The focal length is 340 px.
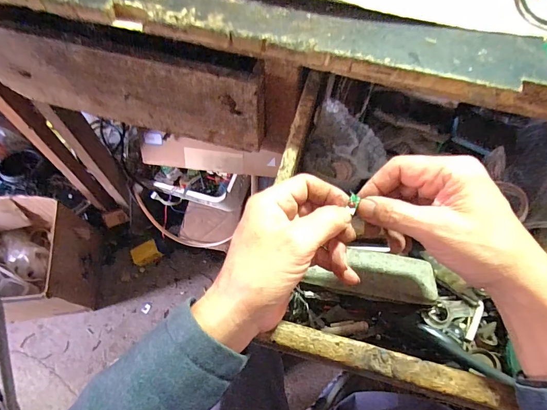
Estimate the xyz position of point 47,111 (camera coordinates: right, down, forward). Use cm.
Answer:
(-40.8, -17.0, 61.2)

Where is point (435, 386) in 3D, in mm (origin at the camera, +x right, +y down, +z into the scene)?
(123, 138, 257)

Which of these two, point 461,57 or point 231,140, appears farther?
point 231,140

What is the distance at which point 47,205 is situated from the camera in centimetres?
85.6

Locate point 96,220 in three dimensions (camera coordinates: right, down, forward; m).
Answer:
(-0.577, 0.050, 1.100)

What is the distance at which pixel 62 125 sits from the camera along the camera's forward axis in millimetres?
656

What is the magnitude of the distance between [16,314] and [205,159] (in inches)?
30.50

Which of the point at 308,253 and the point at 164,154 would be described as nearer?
the point at 308,253

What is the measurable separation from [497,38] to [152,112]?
399 millimetres

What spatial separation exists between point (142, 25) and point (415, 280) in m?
0.372

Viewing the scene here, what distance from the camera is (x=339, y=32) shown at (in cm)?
30.3

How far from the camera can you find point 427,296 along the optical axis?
1.157 ft

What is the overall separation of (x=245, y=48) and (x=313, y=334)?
0.837ft

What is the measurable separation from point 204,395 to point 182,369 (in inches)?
1.13

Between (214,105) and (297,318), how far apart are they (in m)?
0.269

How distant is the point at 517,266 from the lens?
0.726 feet

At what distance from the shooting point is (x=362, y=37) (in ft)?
0.991

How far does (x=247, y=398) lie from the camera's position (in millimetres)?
444

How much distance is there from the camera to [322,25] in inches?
12.09

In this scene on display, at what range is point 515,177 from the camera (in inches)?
15.71

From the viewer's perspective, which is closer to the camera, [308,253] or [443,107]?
[308,253]

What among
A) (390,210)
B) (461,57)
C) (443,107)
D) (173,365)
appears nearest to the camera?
(173,365)

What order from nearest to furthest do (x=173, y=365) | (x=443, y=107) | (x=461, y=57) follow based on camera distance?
1. (x=173, y=365)
2. (x=461, y=57)
3. (x=443, y=107)
